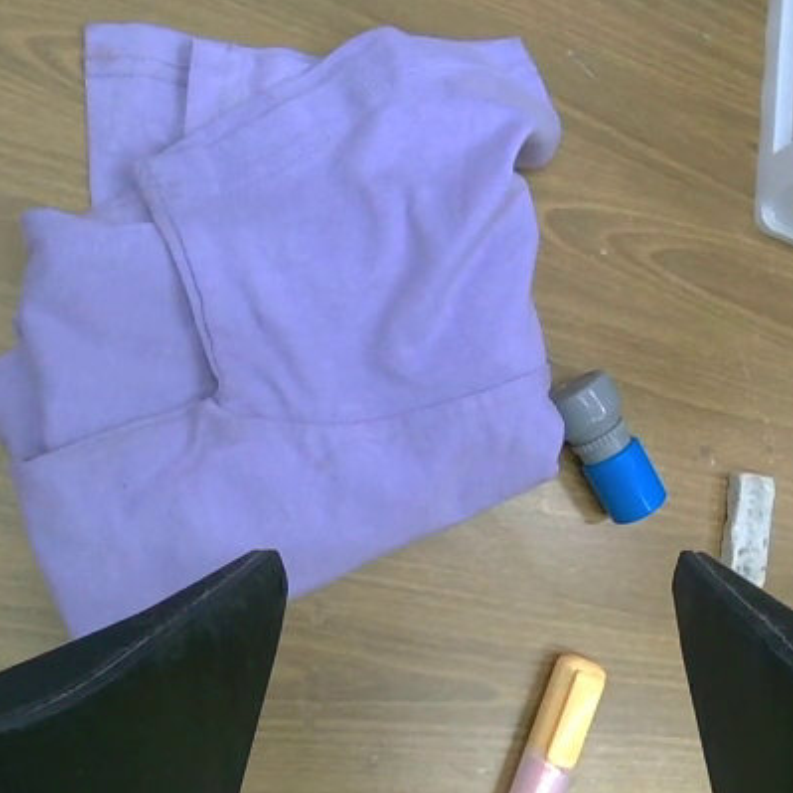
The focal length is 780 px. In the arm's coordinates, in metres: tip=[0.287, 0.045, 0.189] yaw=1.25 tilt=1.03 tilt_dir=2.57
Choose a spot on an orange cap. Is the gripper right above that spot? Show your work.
Orange cap: at (577, 680)
Going straight down, the gripper lands at: (336, 559)
Gap right in the picture ≈ 0.104 m
Gap up in the picture ≈ -0.052 m
Picture right, in the arm's axes = (cos(yaw), sin(yaw)) = (cos(1.25), sin(1.25)) = (0.315, 0.949)
Picture up, in the arm's axes = (-sin(yaw), cos(yaw)) = (-0.949, 0.315)
Move = gap right × picture right + gap up × picture up = 0.104 × (0.315, 0.949) + (-0.052) × (-0.949, 0.315) = (0.082, 0.082) m
Goal = tip + move = (0.287, 0.045) + (0.082, 0.082) = (0.369, 0.127) m
Length of the move = √(0.082² + 0.082²) = 0.116 m
Lined up (within 0.02 m)? 0.116 ≥ 0.02, so no
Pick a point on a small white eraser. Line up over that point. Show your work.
Small white eraser: at (750, 499)
Going straight down, the gripper lands at: (336, 559)
Gap right in the picture ≈ 0.199 m
Gap up in the picture ≈ 0.027 m
Picture right, in the arm's axes = (cos(yaw), sin(yaw)) = (cos(1.25), sin(1.25)) = (0.315, 0.949)
Picture up, in the arm's axes = (-sin(yaw), cos(yaw)) = (-0.949, 0.315)
Move = gap right × picture right + gap up × picture up = 0.199 × (0.315, 0.949) + 0.027 × (-0.949, 0.315) = (0.037, 0.197) m
Goal = tip + move = (0.287, 0.045) + (0.037, 0.197) = (0.324, 0.242) m
Length of the move = √(0.037² + 0.197²) = 0.200 m
Lined up already (within 0.02 m)? 0.200 ≥ 0.02, so no
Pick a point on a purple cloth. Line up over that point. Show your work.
Purple cloth: at (281, 346)
Going straight down, the gripper lands at: (336, 559)
Gap right in the picture ≈ -0.024 m
Gap up in the picture ≈ 0.074 m
Picture right, in the arm's axes = (cos(yaw), sin(yaw)) = (cos(1.25), sin(1.25)) = (0.315, 0.949)
Picture up, in the arm's axes = (-sin(yaw), cos(yaw)) = (-0.949, 0.315)
Move = gap right × picture right + gap up × picture up = -0.024 × (0.315, 0.949) + 0.074 × (-0.949, 0.315) = (-0.078, 0.001) m
Goal = tip + move = (0.287, 0.045) + (-0.078, 0.001) = (0.209, 0.046) m
Length of the move = √((-0.078)² + 0.001²) = 0.078 m
Lined up already (within 0.02 m)? 0.078 ≥ 0.02, so no
